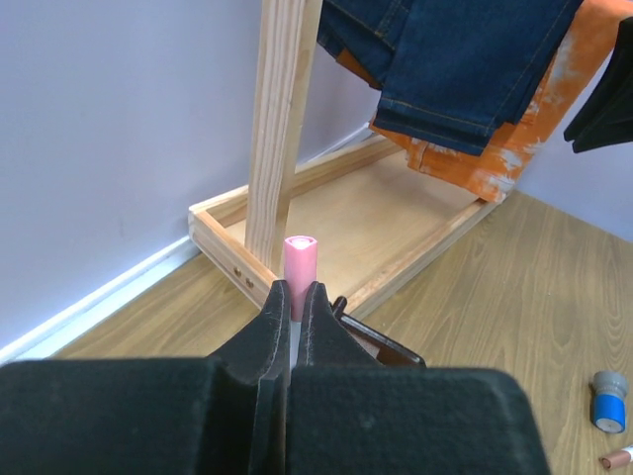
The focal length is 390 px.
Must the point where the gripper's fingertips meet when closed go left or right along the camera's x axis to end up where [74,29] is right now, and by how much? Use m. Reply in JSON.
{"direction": "left", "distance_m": 0.178}

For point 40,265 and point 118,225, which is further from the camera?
point 118,225

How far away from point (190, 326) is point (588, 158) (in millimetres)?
759

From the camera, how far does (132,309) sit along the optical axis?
0.423 meters

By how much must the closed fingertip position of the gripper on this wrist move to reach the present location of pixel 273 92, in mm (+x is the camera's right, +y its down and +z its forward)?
(-31, -140, 165)

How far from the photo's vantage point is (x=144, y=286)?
45.6cm

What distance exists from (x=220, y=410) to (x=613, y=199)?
90.4 centimetres

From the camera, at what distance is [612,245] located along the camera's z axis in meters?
0.709

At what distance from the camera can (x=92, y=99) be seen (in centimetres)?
32.9

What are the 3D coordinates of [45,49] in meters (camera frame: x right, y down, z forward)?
(-0.200, -0.140, 0.280)

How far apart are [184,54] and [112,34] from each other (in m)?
0.080

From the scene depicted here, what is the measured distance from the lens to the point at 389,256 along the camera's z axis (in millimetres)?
561

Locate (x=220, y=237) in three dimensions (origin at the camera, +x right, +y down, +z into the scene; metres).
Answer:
(-0.117, -0.005, 0.457)

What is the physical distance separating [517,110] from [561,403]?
36.5 centimetres

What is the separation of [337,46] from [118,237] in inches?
13.48

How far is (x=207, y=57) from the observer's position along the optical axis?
0.412m

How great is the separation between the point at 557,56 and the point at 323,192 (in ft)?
1.210

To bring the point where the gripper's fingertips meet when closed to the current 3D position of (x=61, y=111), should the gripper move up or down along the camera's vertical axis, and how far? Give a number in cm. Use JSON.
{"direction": "up", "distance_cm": 12.5}

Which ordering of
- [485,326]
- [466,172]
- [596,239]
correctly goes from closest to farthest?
[485,326] → [466,172] → [596,239]

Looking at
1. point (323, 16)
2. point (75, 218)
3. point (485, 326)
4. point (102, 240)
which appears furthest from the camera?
point (485, 326)

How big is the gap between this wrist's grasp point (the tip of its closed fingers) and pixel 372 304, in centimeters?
32.9

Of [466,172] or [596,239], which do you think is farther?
[596,239]

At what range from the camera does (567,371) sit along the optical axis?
1.562 feet

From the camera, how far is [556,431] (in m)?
0.414

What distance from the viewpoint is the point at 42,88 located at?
0.291 metres

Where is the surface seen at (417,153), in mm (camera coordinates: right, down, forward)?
(161, -144, 630)

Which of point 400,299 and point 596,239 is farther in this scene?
point 596,239
